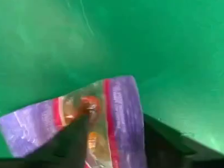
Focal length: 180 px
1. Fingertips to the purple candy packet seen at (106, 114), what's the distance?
14mm.
